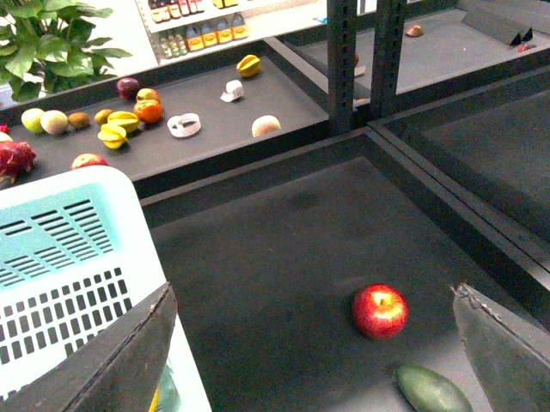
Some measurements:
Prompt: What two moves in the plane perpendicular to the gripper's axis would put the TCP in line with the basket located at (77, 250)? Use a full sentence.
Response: The sideways and vertical offset from the gripper's axis to the basket located at (77, 250) is 24.3 cm left and 17.3 cm down.

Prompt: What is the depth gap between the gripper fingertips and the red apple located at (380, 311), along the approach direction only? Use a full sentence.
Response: Only counting the approach direction, the red apple located at (380, 311) is forward of the fingertip plane by 27.9 cm.

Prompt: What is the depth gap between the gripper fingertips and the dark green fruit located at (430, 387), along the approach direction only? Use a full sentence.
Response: Only counting the approach direction, the dark green fruit located at (430, 387) is forward of the fingertip plane by 18.5 cm.

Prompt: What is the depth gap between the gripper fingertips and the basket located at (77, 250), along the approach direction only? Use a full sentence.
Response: Only counting the approach direction, the basket located at (77, 250) is forward of the fingertip plane by 24.8 cm.

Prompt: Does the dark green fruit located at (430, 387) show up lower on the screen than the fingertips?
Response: Yes.

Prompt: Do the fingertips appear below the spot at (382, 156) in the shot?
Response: Yes.

